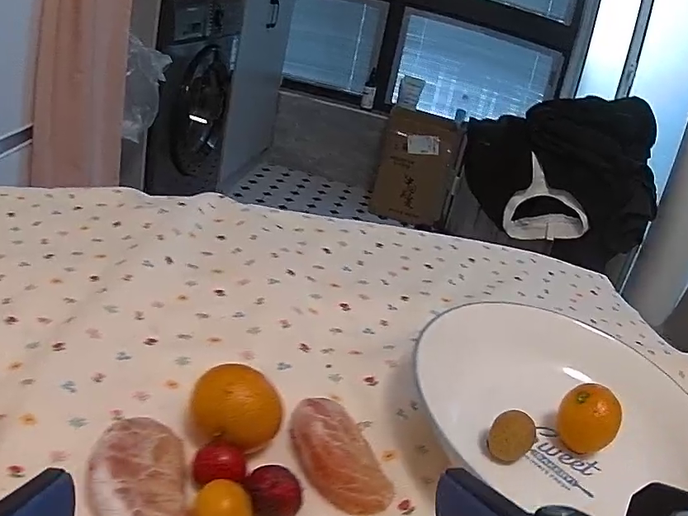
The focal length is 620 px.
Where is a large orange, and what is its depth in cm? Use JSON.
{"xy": [237, 405], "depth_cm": 27.0}
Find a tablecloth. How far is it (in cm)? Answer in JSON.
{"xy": [67, 307], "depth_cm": 36.6}
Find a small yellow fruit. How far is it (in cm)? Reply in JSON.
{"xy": [224, 513], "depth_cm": 23.8}
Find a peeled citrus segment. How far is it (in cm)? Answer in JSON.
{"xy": [148, 508], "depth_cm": 23.3}
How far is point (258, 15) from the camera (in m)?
2.088
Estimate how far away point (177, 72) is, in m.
1.614
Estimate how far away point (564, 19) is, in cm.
219.4
